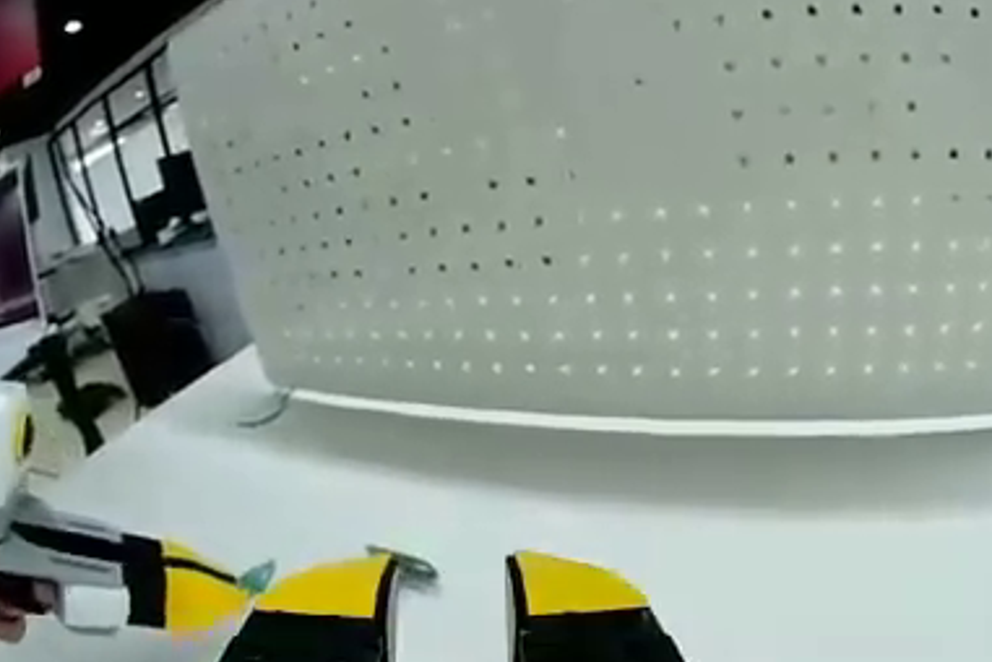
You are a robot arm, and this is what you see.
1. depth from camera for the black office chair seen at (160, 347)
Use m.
I'd estimate 2.404 meters.
